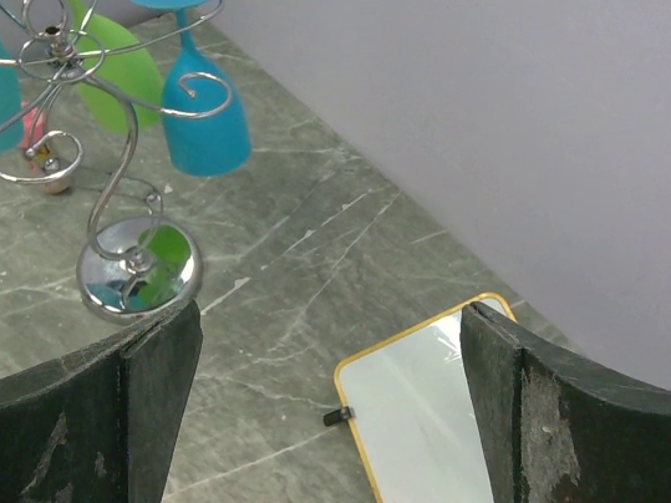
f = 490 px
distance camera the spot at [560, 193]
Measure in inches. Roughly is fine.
~22 inches.
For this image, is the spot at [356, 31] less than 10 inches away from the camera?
No.
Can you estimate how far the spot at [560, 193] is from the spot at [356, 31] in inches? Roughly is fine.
~13 inches.
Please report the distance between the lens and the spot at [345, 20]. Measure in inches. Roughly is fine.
~25 inches.
